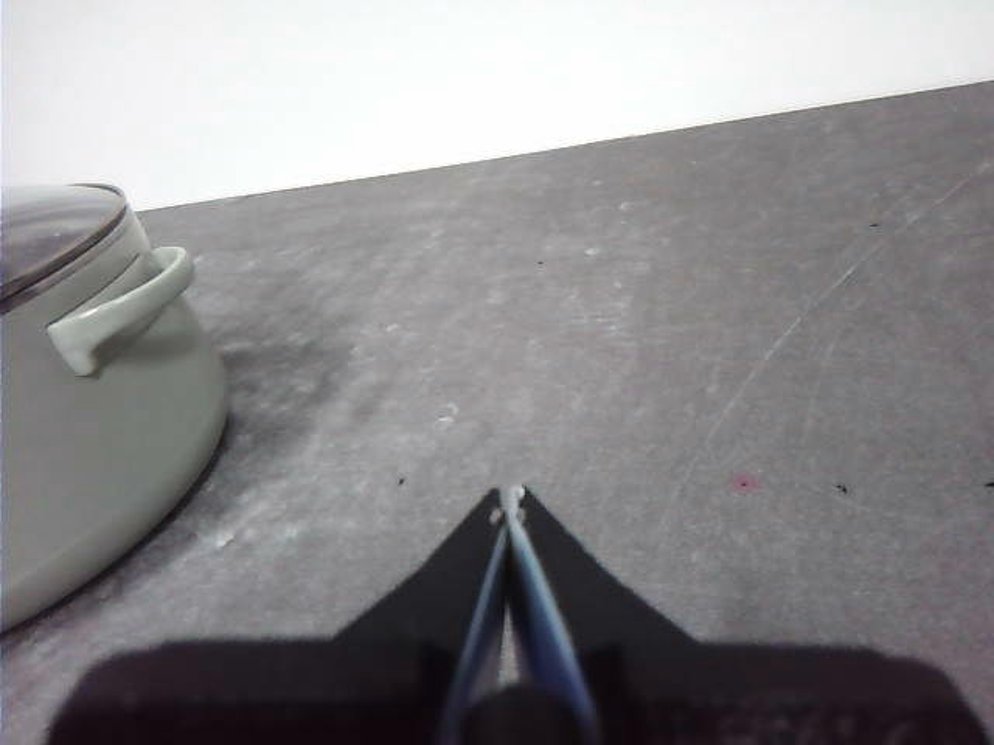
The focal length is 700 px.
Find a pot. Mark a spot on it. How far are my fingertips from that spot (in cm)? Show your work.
Where the fingertips would meet: at (508, 505), depth ~ 13.4 cm
Pot: at (115, 407), depth ~ 30.1 cm
Ahead = object depth - fingertip depth = 30.1 - 13.4 = 16.7 cm
Right of the fingertips ~ -16.8 cm
Down from the fingertips ~ -1.0 cm
Straight-line distance = sqrt(ahead**2 + right**2 + down**2) = sqrt(16.7**2 + (-16.8)**2 + (-1.0)**2) = 23.7 cm
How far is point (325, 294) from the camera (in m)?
0.558
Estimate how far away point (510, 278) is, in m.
0.507
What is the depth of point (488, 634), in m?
0.099
